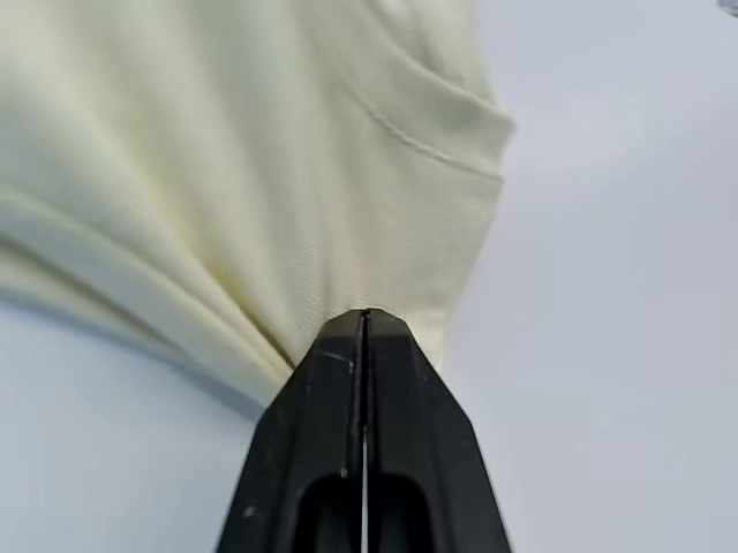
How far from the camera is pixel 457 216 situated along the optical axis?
0.372 ft

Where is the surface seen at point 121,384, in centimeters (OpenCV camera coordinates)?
(-5.6, 2.0, 8.0)

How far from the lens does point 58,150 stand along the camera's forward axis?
85 mm

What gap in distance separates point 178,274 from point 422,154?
80mm

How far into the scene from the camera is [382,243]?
0.10 m

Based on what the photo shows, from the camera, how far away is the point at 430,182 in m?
0.11

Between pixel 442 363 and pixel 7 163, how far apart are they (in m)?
0.12

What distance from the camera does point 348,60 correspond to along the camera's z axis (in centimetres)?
10.9

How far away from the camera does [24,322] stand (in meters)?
0.08

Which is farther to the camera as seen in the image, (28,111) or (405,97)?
(405,97)

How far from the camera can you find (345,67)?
0.11 meters

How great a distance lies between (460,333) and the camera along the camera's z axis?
4.17 inches

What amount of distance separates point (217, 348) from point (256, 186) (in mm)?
43

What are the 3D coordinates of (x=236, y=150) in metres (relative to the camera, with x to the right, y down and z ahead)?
(-0.035, -0.038, 0.092)

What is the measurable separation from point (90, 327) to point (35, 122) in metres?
0.05

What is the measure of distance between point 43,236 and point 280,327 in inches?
2.34

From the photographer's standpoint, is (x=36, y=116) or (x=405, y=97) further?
(x=405, y=97)

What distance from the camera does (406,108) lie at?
0.368 feet

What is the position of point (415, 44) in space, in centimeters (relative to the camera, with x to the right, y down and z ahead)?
(1.5, -8.2, 11.5)
